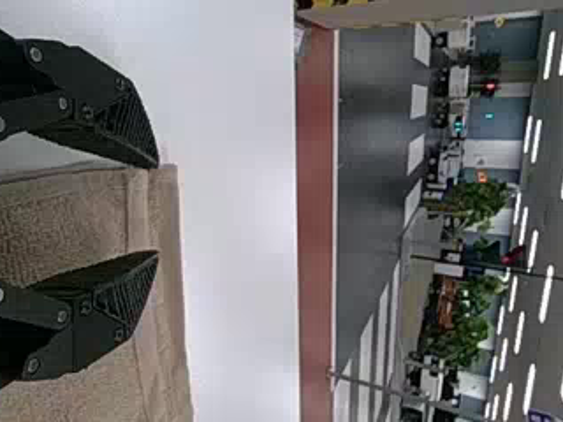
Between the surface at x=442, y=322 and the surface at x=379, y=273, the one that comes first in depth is the surface at x=379, y=273.
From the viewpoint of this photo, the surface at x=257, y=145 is 0.34 m away.
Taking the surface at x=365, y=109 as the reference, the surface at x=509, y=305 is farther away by 8.28 m.
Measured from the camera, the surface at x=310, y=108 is 2.53 m away.
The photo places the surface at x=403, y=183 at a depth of 6.13 m.
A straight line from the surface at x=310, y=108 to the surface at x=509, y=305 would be 12.40 m long.
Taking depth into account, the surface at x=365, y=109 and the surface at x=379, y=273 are 2.34 m apart.
